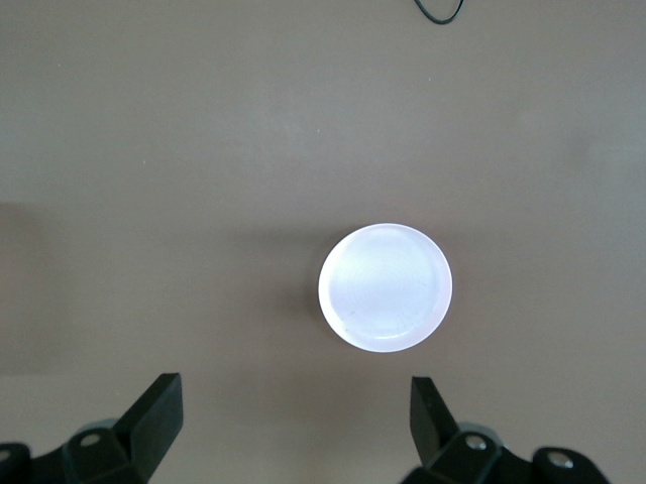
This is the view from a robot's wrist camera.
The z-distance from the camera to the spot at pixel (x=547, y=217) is 542 mm.
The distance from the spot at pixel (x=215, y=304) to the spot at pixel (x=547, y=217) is 486 mm.
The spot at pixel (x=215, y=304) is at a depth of 565 mm.
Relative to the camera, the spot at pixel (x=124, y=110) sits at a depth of 518 mm.
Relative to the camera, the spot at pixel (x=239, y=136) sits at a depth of 524 mm.
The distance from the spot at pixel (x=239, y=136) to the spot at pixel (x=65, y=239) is 290 mm.
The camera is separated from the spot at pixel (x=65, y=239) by 548 mm.
